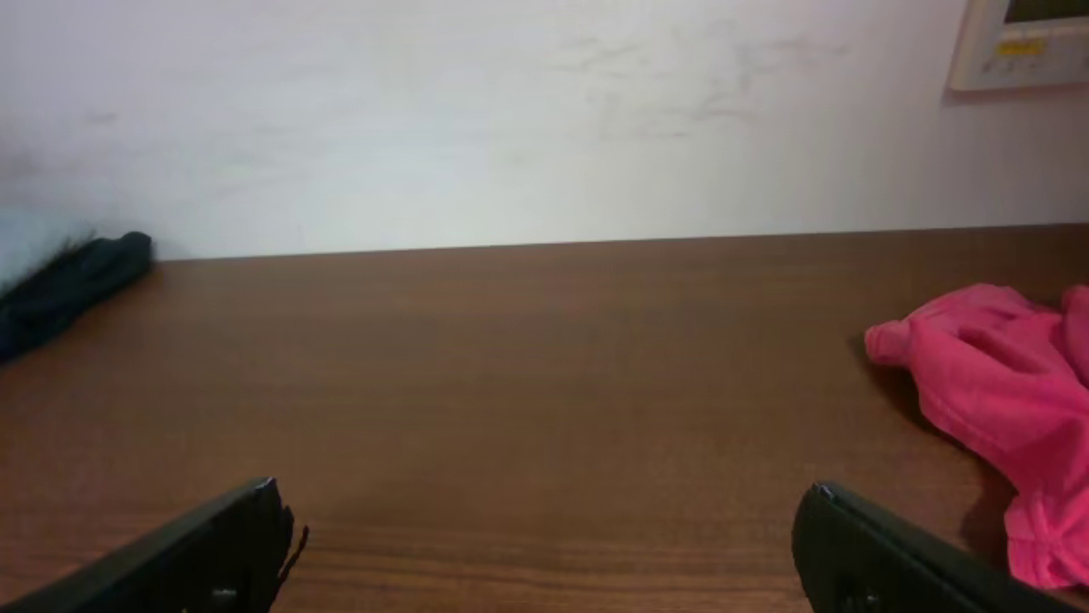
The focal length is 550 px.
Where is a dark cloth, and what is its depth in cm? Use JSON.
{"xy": [85, 278], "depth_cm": 57.6}
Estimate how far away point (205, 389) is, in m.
0.430
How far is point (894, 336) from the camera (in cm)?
37.1
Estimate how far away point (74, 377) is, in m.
0.462
